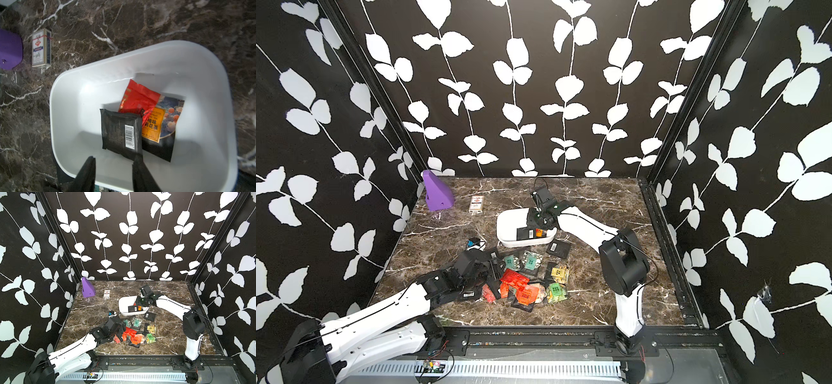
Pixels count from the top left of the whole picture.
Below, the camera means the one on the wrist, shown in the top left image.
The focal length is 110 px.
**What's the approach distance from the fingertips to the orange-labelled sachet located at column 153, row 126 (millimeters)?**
69 millimeters from the fingertips.

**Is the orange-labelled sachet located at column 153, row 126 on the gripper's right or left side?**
My answer: right.

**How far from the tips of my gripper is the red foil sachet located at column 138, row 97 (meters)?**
About 0.098 meters straight-line.

